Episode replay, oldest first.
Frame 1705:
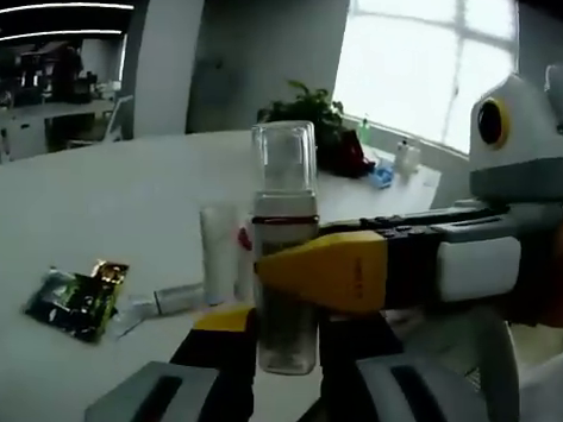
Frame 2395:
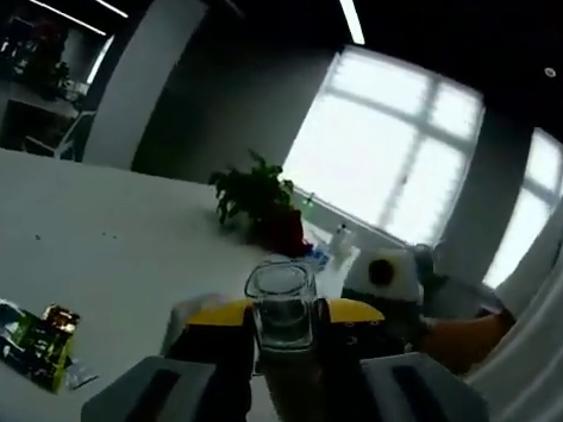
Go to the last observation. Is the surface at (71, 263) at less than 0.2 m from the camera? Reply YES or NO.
NO
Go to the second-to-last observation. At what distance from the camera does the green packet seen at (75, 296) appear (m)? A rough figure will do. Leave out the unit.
0.3
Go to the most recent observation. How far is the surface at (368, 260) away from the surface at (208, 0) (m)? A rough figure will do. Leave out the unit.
3.5
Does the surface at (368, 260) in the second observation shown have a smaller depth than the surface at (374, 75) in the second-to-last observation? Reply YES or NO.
YES
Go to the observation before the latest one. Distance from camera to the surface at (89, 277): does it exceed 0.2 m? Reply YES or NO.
YES
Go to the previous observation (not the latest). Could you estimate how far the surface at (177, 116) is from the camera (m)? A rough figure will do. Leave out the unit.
2.8
